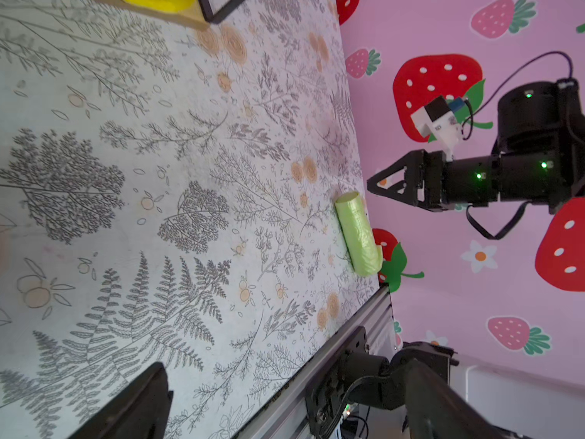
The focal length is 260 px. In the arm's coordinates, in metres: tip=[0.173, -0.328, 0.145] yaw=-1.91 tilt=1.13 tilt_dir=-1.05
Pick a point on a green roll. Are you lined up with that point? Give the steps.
Green roll: pixel (366, 253)
Going straight down, the gripper lands at: (127, 344)
Error right in the picture ≈ 0.351 m
Error up in the picture ≈ 0.104 m
Picture right, in the arm's axes = (cos(yaw), sin(yaw)) = (cos(-1.91), sin(-1.91)) = (-0.333, -0.943)
Picture up, in the arm's axes = (-sin(yaw), cos(yaw)) = (0.943, -0.333)
Move = error right × picture right + error up × picture up = 0.351 × (-0.333, -0.943) + 0.104 × (0.943, -0.333) = (-0.019, -0.366) m
Goal = tip + move = (0.173, -0.328) + (-0.019, -0.366) = (0.154, -0.694) m
Distance to move = √((-0.019)² + (-0.366)²) = 0.366 m
Lined up (within 0.02 m)? 0.366 ≥ 0.02, so no
